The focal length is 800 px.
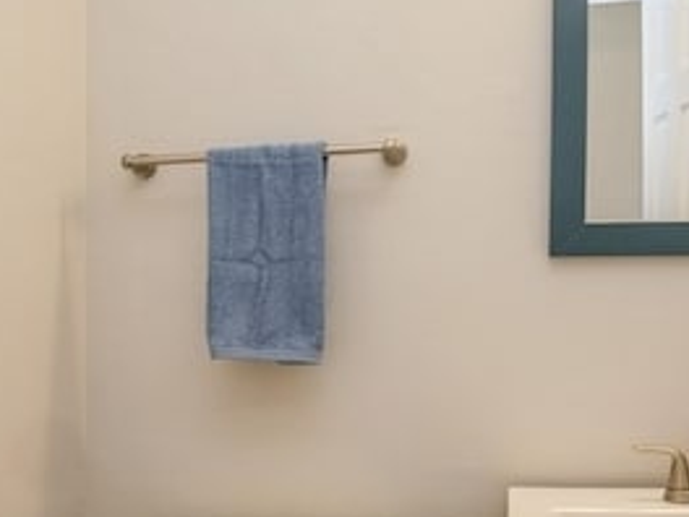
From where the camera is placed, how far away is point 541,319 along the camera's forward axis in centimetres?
138

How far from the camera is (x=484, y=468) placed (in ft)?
4.56

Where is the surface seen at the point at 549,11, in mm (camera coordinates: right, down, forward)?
(356, -426, 1385)

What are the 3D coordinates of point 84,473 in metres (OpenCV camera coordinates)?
(-0.49, 0.41, 1.51)

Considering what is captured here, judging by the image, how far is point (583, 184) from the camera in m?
1.35

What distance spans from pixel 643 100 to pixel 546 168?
0.19 meters

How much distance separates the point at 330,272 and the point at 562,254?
41 cm

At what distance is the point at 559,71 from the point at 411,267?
421 millimetres

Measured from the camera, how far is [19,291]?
1.33 metres

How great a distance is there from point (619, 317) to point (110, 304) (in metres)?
0.93

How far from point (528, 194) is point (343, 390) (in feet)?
1.57

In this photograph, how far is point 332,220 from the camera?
145 centimetres

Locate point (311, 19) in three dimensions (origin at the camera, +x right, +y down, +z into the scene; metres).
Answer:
(-0.06, -0.43, 1.45)

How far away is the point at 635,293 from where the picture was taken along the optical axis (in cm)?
136

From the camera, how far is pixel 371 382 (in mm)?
1426

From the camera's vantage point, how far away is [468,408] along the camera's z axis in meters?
1.40

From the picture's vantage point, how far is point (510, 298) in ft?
4.55

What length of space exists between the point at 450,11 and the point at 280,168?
0.41m
